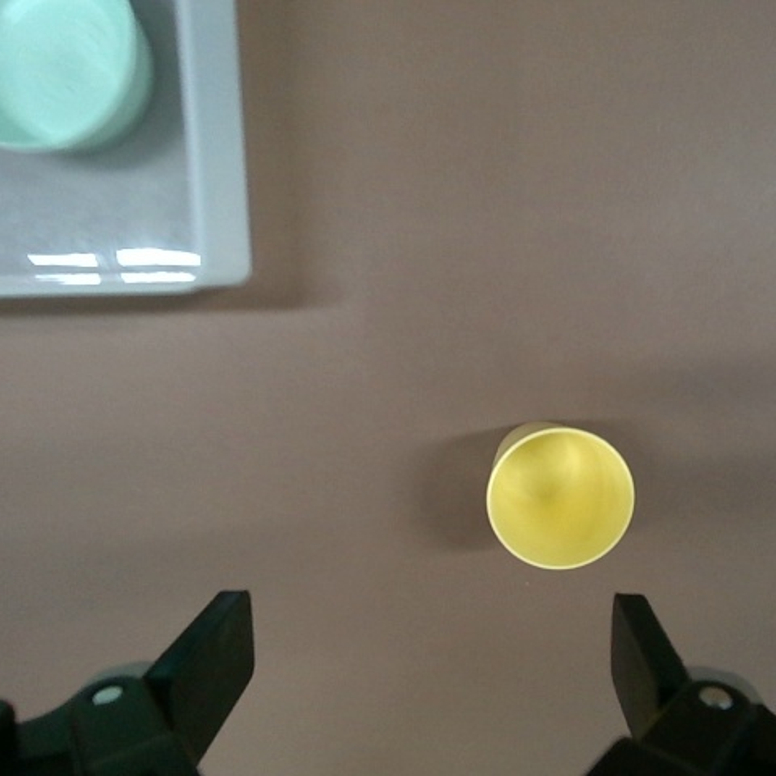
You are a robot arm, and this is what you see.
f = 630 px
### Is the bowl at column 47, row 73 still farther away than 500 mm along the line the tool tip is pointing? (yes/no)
no

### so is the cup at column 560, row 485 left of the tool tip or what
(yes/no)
no

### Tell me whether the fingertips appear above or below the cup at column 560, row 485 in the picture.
below

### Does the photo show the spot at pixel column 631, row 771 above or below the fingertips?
below

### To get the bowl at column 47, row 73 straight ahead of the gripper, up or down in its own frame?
up

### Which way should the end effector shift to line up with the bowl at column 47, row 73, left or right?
left

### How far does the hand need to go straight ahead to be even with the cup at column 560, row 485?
23.2 cm

